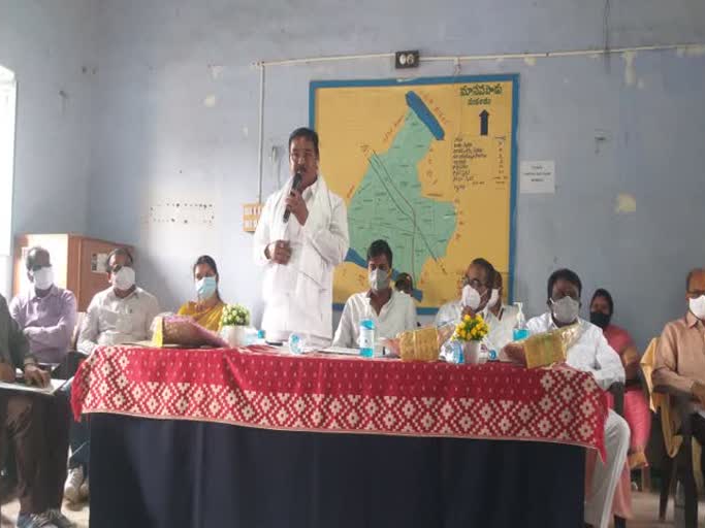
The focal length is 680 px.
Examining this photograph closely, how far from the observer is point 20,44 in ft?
15.9

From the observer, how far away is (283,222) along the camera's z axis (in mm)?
3015

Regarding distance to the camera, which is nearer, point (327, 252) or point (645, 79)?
point (327, 252)

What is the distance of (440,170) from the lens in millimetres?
4912

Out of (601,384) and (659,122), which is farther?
(659,122)

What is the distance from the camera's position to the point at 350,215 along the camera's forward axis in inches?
199

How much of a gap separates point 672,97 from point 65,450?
14.0ft

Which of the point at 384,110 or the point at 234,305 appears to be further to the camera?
the point at 384,110

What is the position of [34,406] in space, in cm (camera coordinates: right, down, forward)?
(-131, 59, 282)

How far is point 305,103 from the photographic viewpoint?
5.18m

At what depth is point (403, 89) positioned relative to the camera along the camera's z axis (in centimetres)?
498

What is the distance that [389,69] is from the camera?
503cm

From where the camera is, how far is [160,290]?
17.6ft

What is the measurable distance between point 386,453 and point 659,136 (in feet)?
11.2

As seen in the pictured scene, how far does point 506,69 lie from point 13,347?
3.61m

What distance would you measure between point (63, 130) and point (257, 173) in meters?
1.55

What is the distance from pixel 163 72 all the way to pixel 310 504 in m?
4.15

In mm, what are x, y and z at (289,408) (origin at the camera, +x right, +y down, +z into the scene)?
(-213, 491, 2315)

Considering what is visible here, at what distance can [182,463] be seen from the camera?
242cm

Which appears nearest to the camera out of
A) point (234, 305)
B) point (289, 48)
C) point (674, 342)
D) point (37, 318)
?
point (234, 305)

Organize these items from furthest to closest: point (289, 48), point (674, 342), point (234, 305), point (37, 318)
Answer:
point (289, 48) → point (37, 318) → point (674, 342) → point (234, 305)

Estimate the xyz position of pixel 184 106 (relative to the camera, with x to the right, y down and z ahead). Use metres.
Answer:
(-1.33, -1.25, 5.43)

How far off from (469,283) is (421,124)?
1.76 metres
